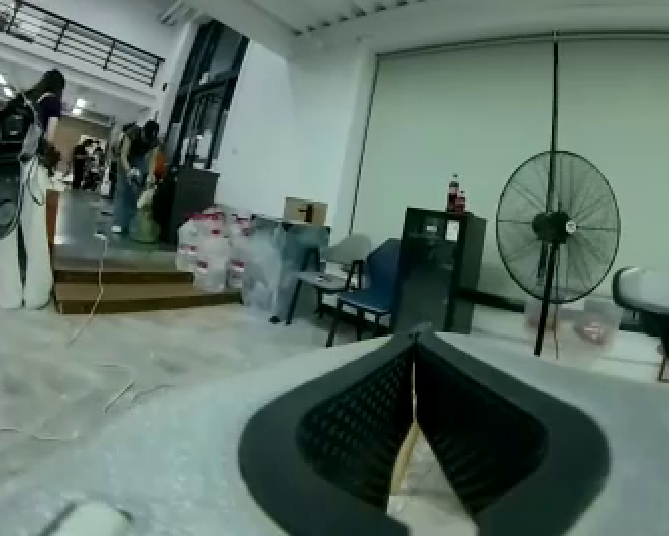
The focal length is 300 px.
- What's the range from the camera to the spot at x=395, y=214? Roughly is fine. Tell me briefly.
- From where the picture was taken, the spot at x=395, y=214 is about 259cm away.
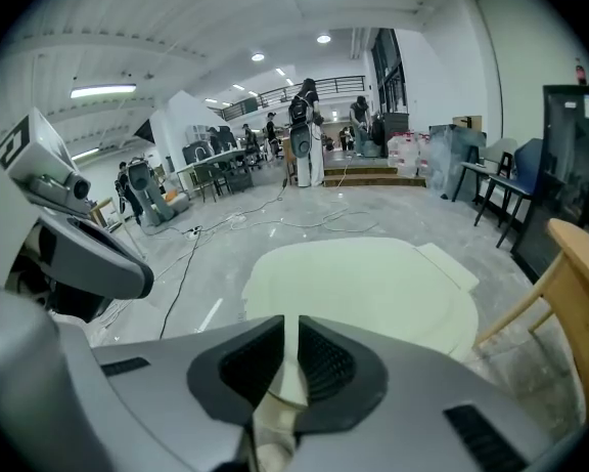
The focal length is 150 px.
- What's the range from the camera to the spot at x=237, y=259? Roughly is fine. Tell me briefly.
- From where the picture was taken, the spot at x=237, y=259 is about 96cm away.
